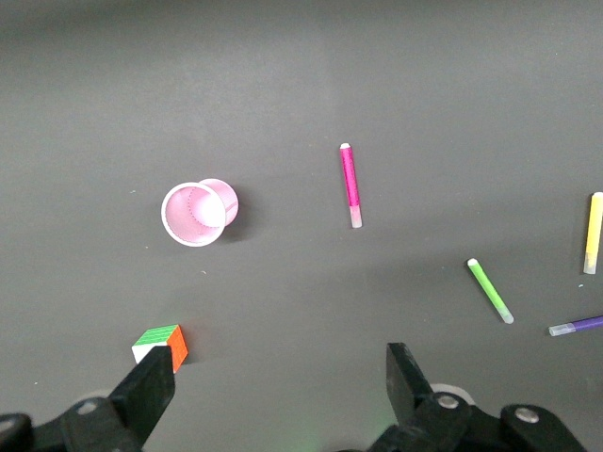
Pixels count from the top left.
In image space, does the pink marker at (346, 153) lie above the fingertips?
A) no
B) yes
B
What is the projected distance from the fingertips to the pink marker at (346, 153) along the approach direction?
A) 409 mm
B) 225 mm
A
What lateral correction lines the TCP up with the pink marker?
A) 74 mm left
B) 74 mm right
B
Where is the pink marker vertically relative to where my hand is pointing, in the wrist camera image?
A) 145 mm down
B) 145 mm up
B
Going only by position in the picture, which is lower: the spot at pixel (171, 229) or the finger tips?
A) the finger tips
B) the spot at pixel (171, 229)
A
